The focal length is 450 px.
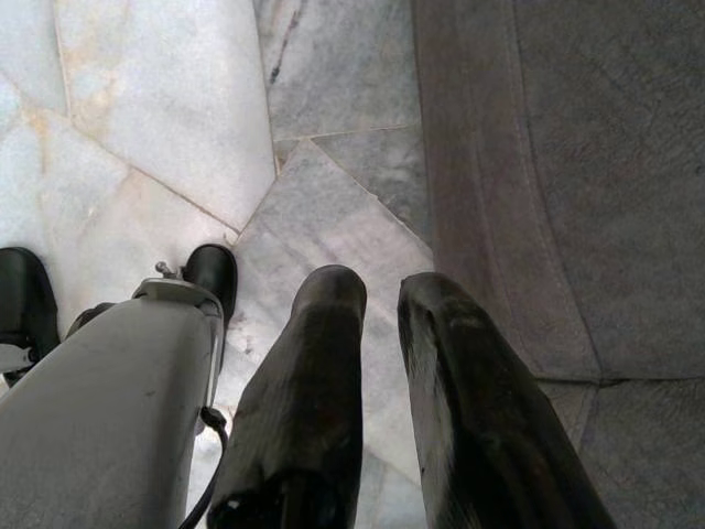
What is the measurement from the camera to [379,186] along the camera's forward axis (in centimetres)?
64.9

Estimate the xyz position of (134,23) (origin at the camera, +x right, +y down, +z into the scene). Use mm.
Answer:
(-295, -319, 584)

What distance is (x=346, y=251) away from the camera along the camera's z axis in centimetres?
65.1

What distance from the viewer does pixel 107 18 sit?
579mm

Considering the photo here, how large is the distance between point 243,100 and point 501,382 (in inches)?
24.55

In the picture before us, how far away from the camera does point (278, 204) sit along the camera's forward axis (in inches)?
24.88

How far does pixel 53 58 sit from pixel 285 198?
0.354m

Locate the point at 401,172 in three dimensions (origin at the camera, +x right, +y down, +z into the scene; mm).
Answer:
(70, -130, 648)

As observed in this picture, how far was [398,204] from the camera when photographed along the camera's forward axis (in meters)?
0.653

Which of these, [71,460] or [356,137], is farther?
[356,137]

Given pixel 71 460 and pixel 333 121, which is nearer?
pixel 71 460

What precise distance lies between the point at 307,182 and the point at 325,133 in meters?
0.074

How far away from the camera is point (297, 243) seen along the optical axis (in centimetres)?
64.2

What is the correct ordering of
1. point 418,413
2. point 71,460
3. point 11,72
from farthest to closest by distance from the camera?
point 11,72 > point 71,460 > point 418,413

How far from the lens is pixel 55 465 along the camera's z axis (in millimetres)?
130

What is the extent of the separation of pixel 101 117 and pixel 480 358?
0.670 m

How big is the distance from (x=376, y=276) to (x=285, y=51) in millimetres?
345

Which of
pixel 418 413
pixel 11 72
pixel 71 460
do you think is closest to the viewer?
pixel 418 413

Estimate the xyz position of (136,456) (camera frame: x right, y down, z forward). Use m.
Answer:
(-0.071, 0.064, 0.142)

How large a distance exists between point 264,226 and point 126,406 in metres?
0.487

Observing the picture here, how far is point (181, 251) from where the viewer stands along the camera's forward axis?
0.622 meters

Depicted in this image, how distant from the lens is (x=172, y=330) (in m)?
0.235
